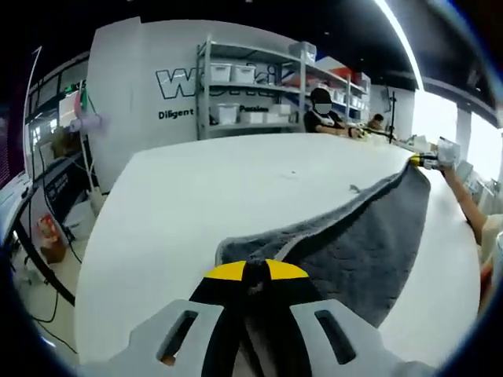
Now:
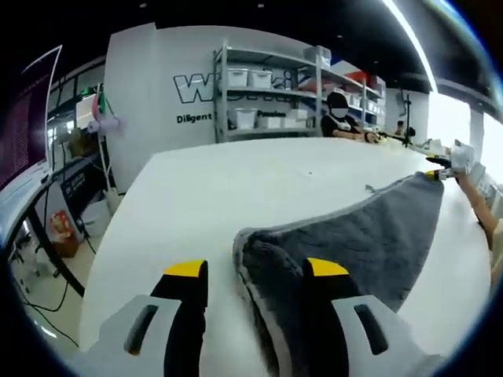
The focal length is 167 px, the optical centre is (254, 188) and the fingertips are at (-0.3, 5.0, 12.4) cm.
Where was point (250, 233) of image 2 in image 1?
[229, 243]
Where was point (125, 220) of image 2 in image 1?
[108, 226]
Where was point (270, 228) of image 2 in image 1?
[250, 235]
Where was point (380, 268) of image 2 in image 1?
[366, 276]
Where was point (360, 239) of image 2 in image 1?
[346, 246]
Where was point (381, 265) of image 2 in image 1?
[368, 273]
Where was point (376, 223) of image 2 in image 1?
[363, 227]
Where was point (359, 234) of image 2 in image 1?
[345, 240]
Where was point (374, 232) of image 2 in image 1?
[360, 238]
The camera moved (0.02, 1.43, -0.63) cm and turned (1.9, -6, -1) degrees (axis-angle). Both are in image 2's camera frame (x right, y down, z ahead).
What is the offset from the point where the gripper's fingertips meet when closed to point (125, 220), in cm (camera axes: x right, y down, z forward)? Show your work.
Match in image 1: (108, 226)
Lens distortion: too large to triangulate
Depth by eye ≈ 23.6 cm
Right of the camera ≈ -23.8 cm
Down from the camera ≈ 5.9 cm
Offset = (right, down, depth) - fingertips = (-23.8, 5.9, 23.6) - (-0.3, 5.0, 12.4) = (-23.5, 0.9, 11.2) cm
Between the fingers? no
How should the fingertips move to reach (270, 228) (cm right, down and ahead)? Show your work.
Match in image 1: (250, 235)
Lens distortion: small
Without the rotation = (250, 235) rotated by (-1.9, 6, 1) degrees = (267, 241)
Parallax in y = 241 - 228 = 13 px
Pixels from centre = 241 - 188 = 53 px
Depth = (focal length * move down - pixels from centre * move ahead) / parallax = (167 * 1.43 - 53 * (-0.63)) / 13 = (238.81 - (-33.39)) / 13 = 272.2 / 13 = 20.9 cm
Right of the camera ≈ 2.1 cm
Down from the camera ≈ 5.2 cm
Offset = (right, down, depth) - fingertips = (2.1, 5.2, 20.9) - (-0.3, 5.0, 12.4) = (2.4, 0.2, 8.5) cm
Between the fingers? no
